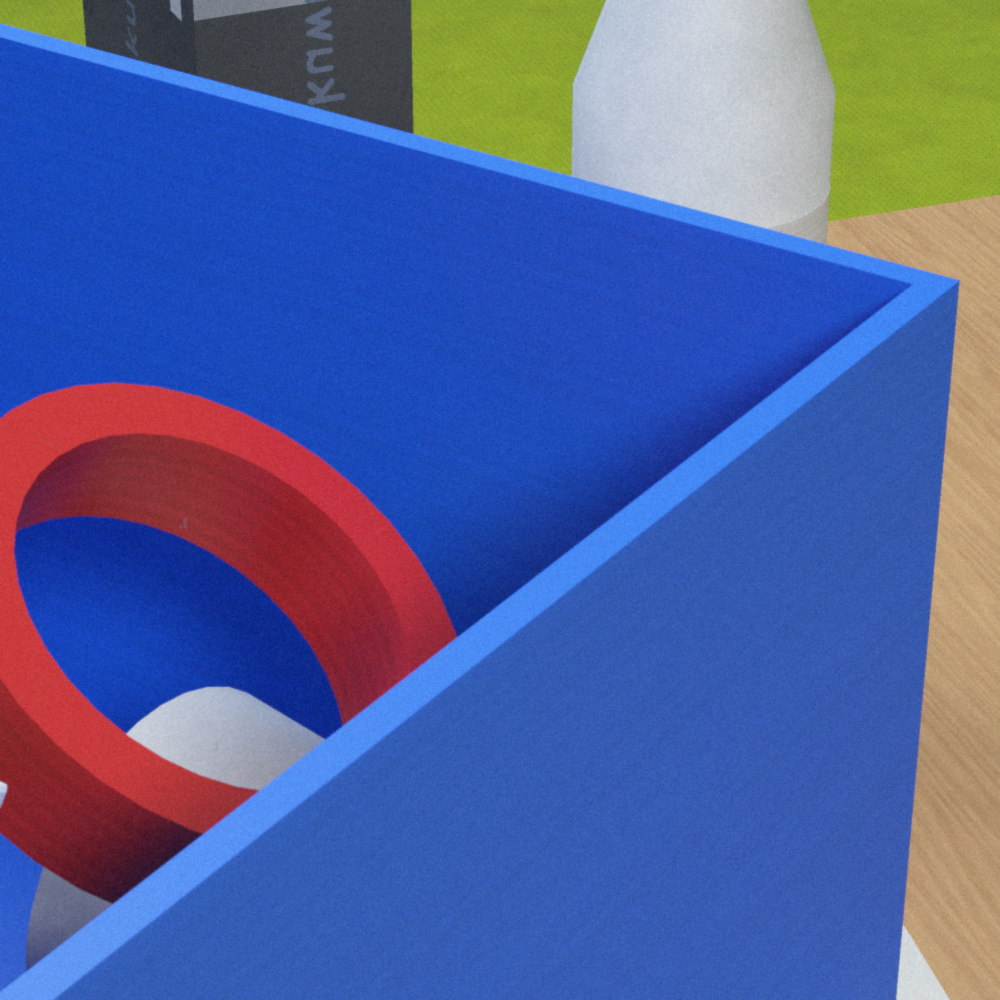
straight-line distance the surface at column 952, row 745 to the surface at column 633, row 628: 266 mm
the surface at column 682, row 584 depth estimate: 426 mm
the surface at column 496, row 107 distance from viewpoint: 3224 mm
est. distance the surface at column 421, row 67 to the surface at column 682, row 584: 2957 mm
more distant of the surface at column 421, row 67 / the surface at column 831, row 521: the surface at column 421, row 67
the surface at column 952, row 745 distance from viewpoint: 664 mm
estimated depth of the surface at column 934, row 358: 483 mm
